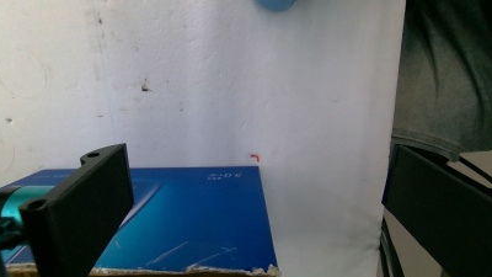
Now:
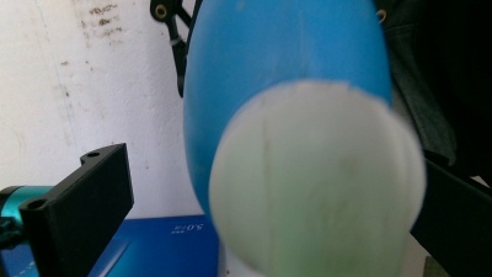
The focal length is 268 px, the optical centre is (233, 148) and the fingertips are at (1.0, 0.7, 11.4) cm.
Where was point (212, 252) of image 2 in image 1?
[255, 196]
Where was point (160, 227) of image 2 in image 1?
[194, 174]
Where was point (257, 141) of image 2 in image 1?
out of view
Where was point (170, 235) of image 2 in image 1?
[205, 181]
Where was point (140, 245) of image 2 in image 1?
[173, 189]
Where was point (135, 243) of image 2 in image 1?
[167, 186]
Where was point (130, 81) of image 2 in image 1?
[170, 9]
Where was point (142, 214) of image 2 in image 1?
[172, 163]
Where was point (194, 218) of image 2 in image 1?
[231, 168]
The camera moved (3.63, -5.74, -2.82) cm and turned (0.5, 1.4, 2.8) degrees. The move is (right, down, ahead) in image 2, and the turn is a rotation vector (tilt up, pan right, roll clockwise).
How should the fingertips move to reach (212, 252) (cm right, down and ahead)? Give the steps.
In image 1: (255, 196)
Lens distortion: small
Corrected for the turn = (255, 196) rotated by (-0.5, -1.4, -2.8) degrees = (251, 197)
Shift in y = 197 − 252 = -55 px
Pixels from centre = 197 − 148 = 49 px
Depth = (focal length × move down − pixels from centre × move ahead) / shift = (268 × (-5.74) − 49 × (-2.82)) / (-55) = (-1538.32 − (-138.18)) / (-55) = -1400.14 / (-55) = 25.5 cm
Right of the camera = (x − centre x) × depth / focal length = (212 − 233) × 25.5 / 268 = -2.0 cm
Down from the camera = (y − centre y) × depth / focal length = (252 − 148) × 25.5 / 268 = 9.9 cm
Offset = (right, down, depth) − fingertips = (-2.0, 9.9, 25.5) − (1.0, 0.7, 11.4) = (-3.0, 9.2, 14.1) cm
Would closing now pinch that exact spot? no
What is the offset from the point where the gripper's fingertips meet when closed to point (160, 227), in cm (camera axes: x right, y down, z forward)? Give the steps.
In image 1: (194, 174)
Lens distortion: small
Corrected for the turn = (194, 174) rotated by (-0.5, -1.4, -2.8) degrees = (189, 179)
Shift in y = 179 − 227 = -48 px
Pixels from centre = 179 − 148 = 31 px
Depth = (focal length × move down − pixels from centre × move ahead) / shift = (268 × (-5.74) − 31 × (-2.82)) / (-48) = (-1538.32 − (-87.42)) / (-48) = -1450.9 / (-48) = 30.2 cm
Right of the camera = (x − centre x) × depth / focal length = (160 − 233) × 30.2 / 268 = -8.2 cm
Down from the camera = (y − centre y) × depth / focal length = (227 − 148) × 30.2 / 268 = 8.9 cm
Offset = (right, down, depth) − fingertips = (-8.2, 8.9, 30.2) − (1.0, 0.7, 11.4) = (-9.2, 8.2, 18.8) cm
Would closing now pinch that exact spot? no
